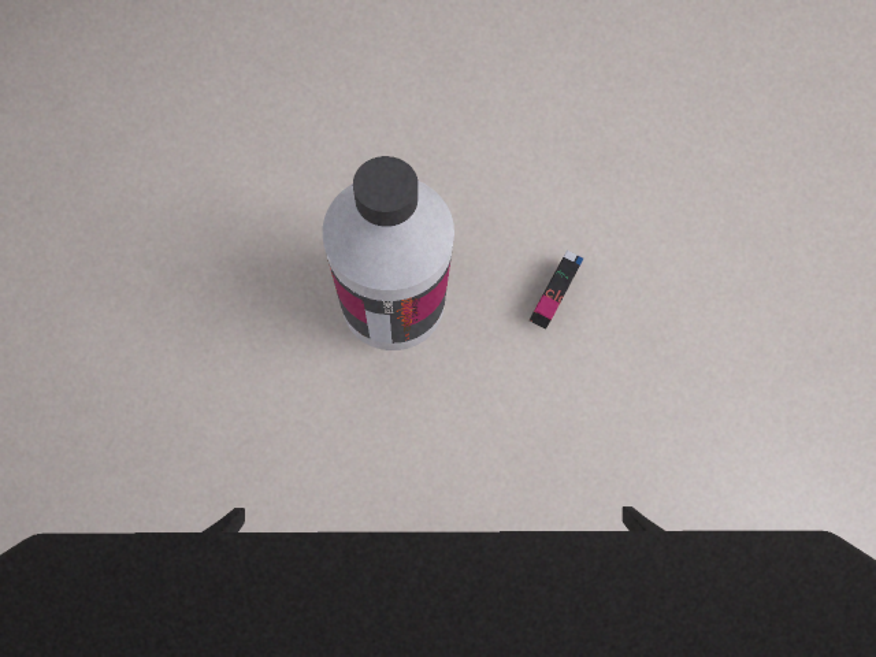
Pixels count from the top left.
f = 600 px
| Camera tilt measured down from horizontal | 69° |
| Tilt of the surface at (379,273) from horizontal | 52° |
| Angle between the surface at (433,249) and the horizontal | 52° |
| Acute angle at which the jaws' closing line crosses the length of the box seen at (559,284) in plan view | 61° |
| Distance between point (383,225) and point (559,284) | 156 mm |
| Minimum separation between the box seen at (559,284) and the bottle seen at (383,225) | 58 mm |
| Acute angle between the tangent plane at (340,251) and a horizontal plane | 52° |
